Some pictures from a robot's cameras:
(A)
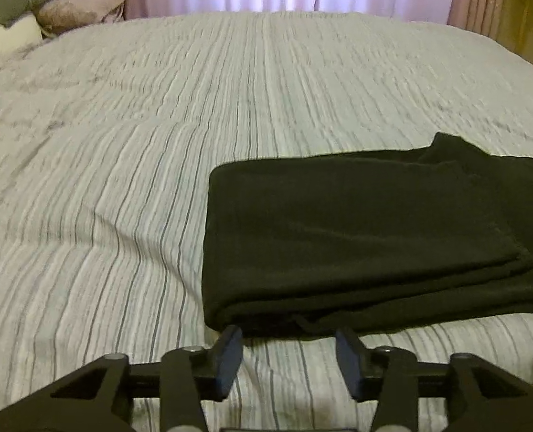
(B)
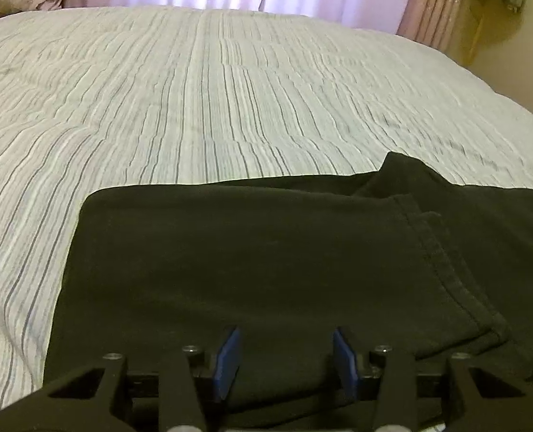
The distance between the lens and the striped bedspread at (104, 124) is thirty-eight centimetres.
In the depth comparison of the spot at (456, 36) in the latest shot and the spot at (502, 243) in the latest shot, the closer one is the spot at (502, 243) in the latest shot.
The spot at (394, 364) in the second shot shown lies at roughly nine centimetres from the camera.
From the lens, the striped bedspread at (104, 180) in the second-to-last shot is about thirty-six centimetres away.
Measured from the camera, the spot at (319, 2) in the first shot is one hundred seventy-two centimetres away.
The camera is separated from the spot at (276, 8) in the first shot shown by one hundred seventy-four centimetres.
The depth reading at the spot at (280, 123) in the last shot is forty-four centimetres.
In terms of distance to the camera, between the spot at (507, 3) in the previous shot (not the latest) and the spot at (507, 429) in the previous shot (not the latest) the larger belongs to the spot at (507, 3) in the previous shot (not the latest).
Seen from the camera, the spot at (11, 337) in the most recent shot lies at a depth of sixteen centimetres.
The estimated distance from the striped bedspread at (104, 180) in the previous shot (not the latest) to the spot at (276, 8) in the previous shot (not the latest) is one hundred eighty centimetres.
